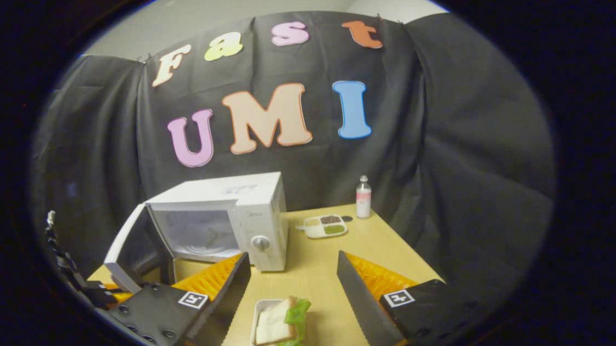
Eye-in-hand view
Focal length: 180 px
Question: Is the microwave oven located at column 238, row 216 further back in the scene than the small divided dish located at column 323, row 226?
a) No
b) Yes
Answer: a)

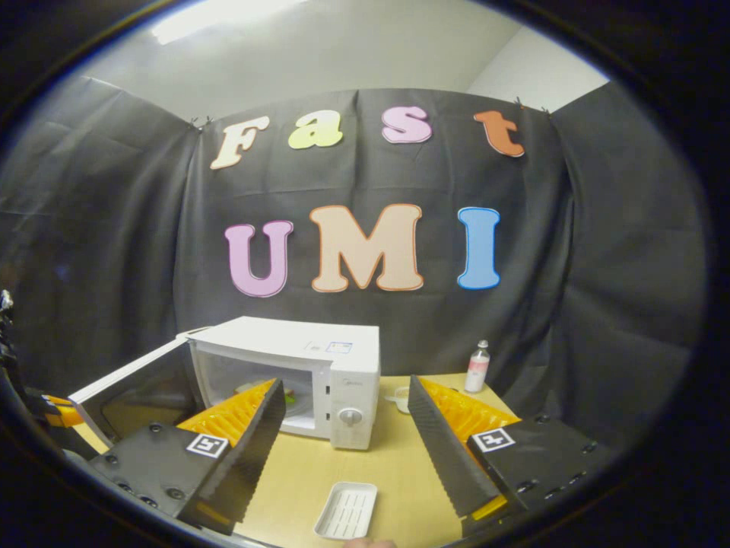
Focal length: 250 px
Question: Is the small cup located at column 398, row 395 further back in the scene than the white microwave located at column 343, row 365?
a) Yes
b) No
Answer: a)

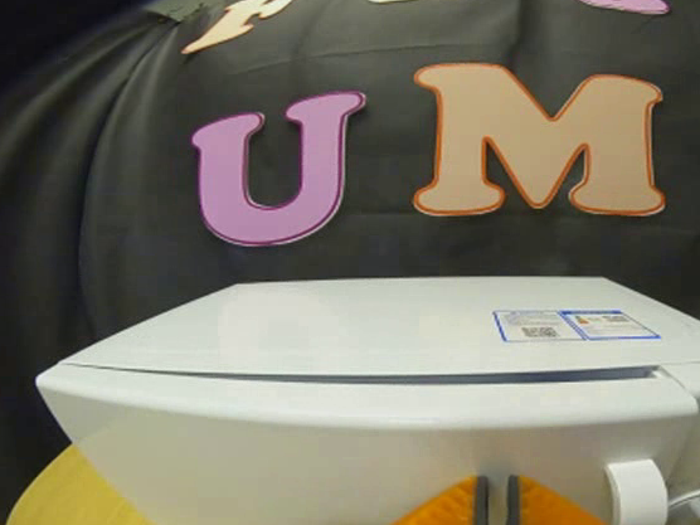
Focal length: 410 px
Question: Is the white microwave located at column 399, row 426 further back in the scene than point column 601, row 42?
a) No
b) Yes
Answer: a)

